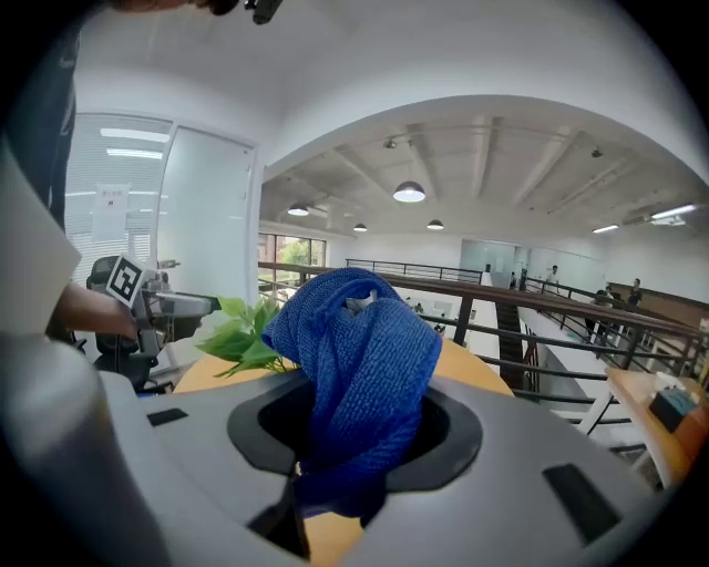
### Depth to the spot at column 342, row 130, please. Give it in meters.
1.07 m

### Depth to the spot at column 456, row 195, please. Give it in meters.
5.01 m

### Depth to the spot at column 380, row 161, please. Give it in meters.
3.66 m

### Depth to the spot at column 260, row 156, please. Give it in meters.
1.50 m

### Depth to the spot at column 420, row 191, please. Give it in meters.
2.23 m

### Depth to the spot at column 296, row 169, please. Give it in meters.
3.81 m

### Depth of the spot at column 247, row 156 from the viewer in meters?
1.40 m

